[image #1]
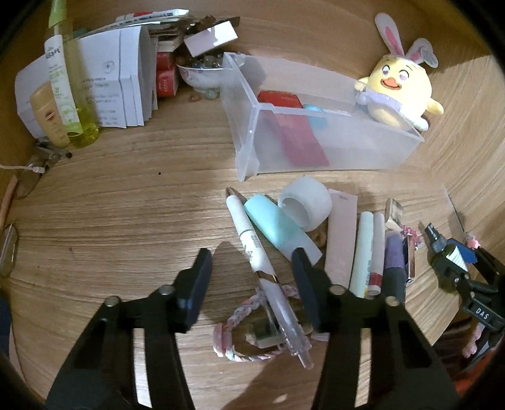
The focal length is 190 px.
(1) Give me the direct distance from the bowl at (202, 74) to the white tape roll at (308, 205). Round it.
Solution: Just about 23 centimetres.
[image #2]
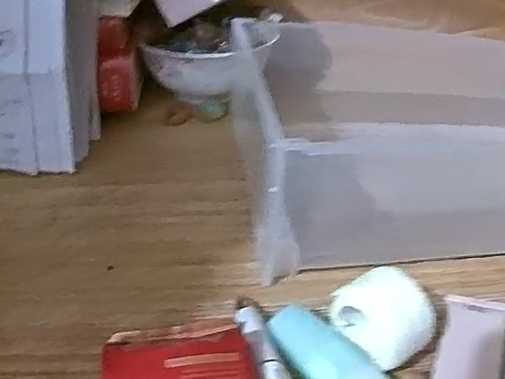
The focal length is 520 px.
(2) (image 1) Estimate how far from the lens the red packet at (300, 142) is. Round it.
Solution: Around 16 centimetres.
